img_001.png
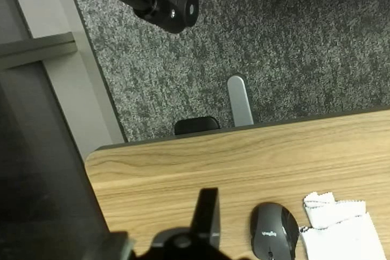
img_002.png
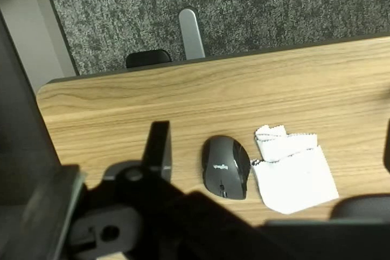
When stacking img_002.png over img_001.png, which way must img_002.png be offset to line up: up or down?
Down

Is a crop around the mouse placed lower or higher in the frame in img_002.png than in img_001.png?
Higher

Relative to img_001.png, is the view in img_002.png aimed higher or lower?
Lower

